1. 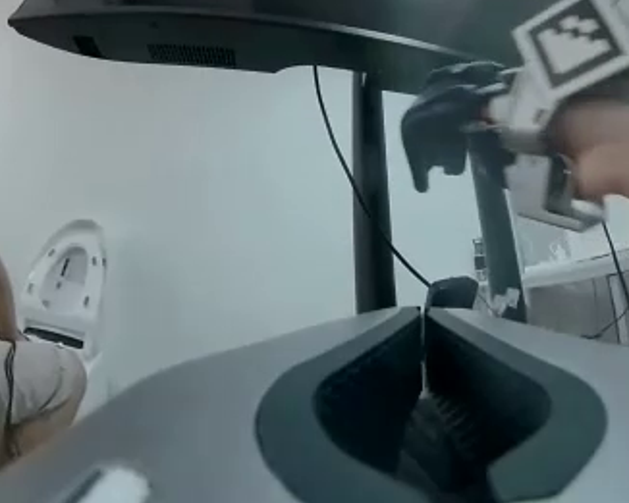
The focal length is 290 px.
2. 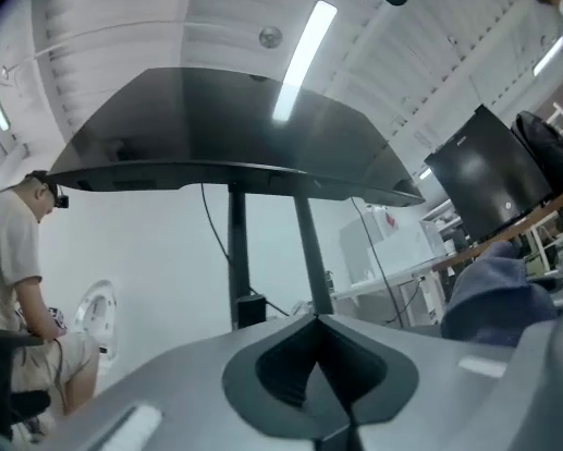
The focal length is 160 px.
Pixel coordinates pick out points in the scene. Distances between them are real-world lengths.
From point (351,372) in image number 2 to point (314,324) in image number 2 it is 3.5 centimeters.
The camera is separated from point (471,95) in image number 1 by 23.9 centimeters.
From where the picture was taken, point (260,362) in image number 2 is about 5.8 centimeters away.
